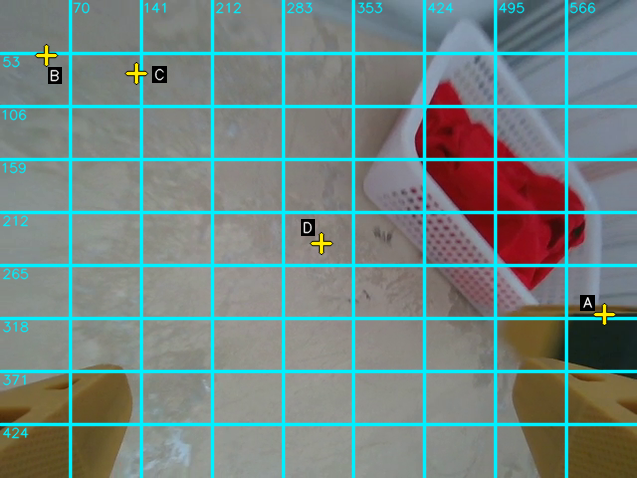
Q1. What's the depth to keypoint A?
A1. 17.5 cm

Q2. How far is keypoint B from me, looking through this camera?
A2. 27.5 cm

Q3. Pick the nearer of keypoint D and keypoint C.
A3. Keypoint C

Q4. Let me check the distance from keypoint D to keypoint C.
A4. 21.7 cm

